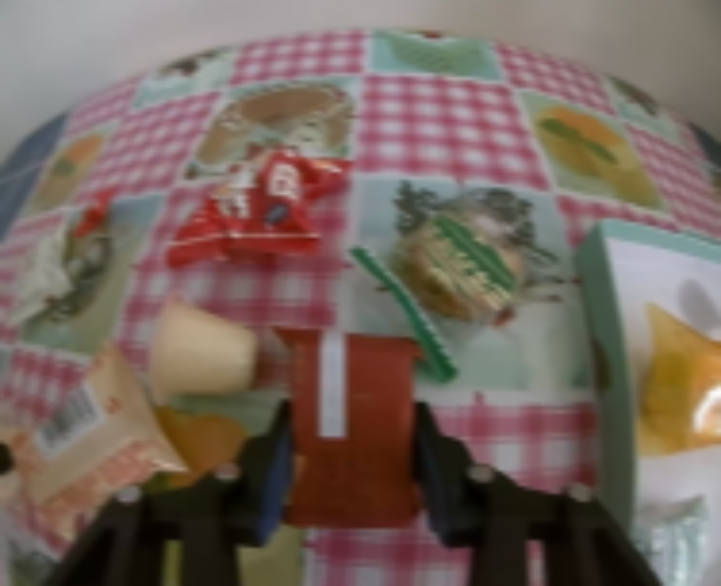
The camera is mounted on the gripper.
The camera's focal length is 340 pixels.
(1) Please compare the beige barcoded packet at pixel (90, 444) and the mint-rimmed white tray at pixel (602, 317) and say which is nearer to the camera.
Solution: The beige barcoded packet, by the look of it.
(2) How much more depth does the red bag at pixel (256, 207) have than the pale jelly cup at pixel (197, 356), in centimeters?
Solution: By about 2.2 centimeters.
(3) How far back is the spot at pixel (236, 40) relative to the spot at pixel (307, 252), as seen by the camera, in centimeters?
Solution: I'd say 17.6 centimeters.
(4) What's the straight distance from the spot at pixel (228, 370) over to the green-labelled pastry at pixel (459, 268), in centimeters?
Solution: Looks like 9.9 centimeters.
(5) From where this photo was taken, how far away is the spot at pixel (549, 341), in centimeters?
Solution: The camera is 13.9 centimeters from the spot at pixel (549, 341).
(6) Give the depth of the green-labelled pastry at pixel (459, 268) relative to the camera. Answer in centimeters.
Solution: The camera is 13.4 centimeters from the green-labelled pastry at pixel (459, 268).
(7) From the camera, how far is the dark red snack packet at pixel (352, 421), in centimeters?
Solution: Looks like 9.4 centimeters.
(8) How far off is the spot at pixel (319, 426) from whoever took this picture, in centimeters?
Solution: I'd say 9.3 centimeters.
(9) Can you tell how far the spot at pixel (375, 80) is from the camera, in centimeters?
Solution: The camera is 23.5 centimeters from the spot at pixel (375, 80).
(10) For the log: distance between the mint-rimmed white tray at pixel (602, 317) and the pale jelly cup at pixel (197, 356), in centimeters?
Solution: Just about 17.1 centimeters.
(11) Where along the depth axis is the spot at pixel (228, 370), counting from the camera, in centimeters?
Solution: It's about 11.6 centimeters away.
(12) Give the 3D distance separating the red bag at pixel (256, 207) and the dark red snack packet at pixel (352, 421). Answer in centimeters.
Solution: Around 9.3 centimeters, point to point.
